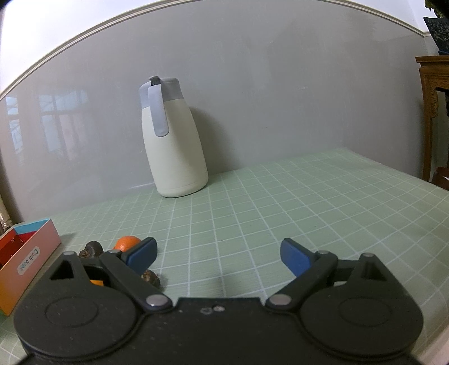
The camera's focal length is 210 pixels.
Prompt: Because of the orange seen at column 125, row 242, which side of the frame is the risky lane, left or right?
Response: Left

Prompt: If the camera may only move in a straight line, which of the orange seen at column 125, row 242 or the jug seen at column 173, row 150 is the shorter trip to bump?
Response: The orange

